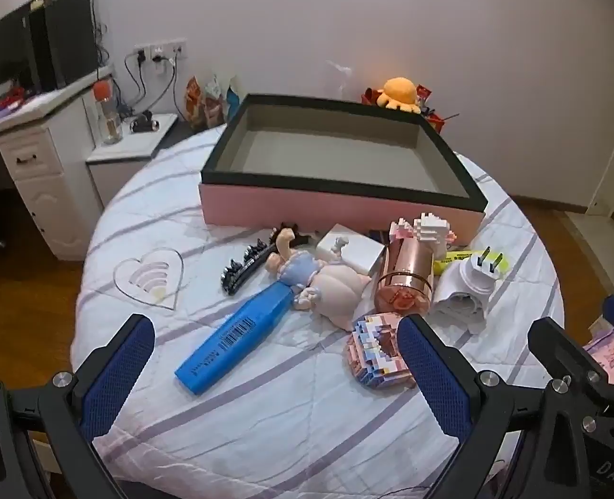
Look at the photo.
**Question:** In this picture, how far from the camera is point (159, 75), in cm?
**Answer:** 99.3 centimetres

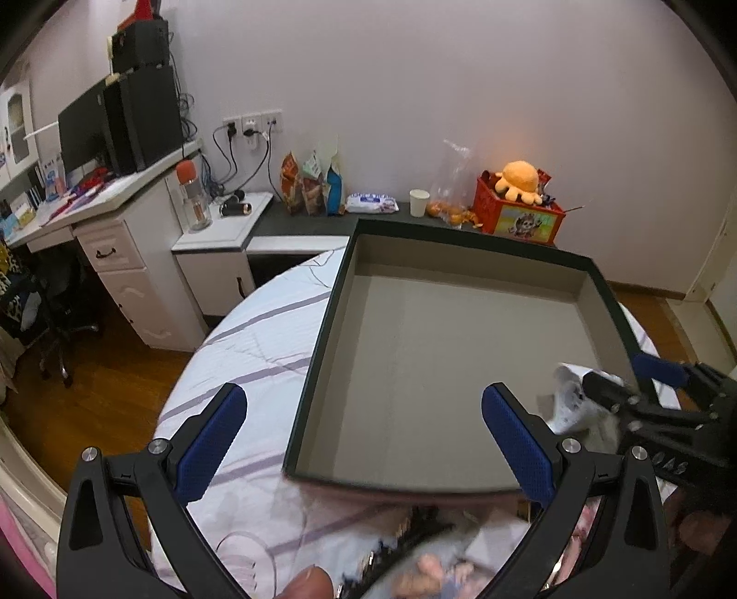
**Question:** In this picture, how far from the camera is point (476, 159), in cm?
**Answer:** 95.1 centimetres

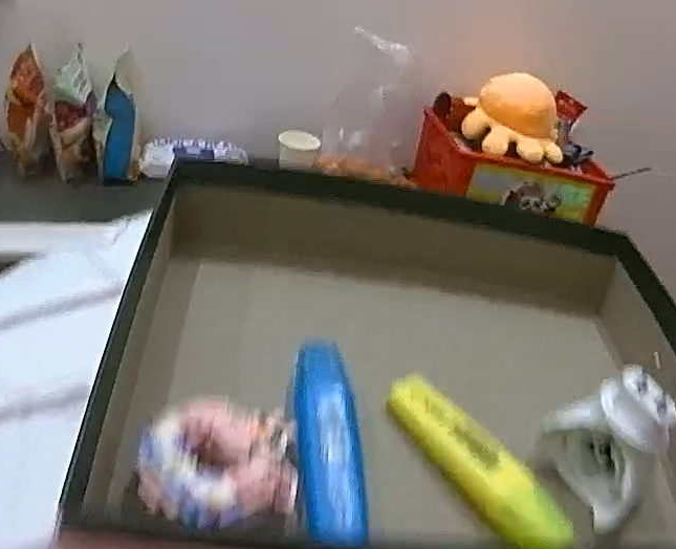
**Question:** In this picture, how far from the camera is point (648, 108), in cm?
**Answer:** 131.7 centimetres

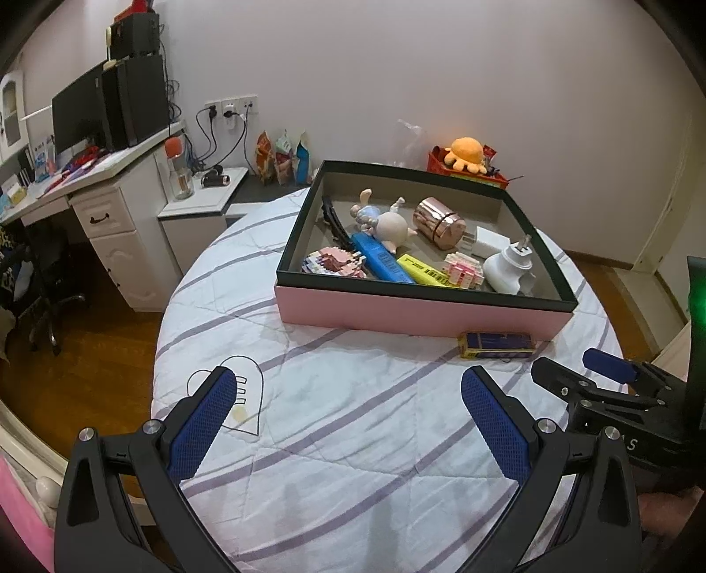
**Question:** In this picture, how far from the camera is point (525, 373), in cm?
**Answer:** 20.7 centimetres

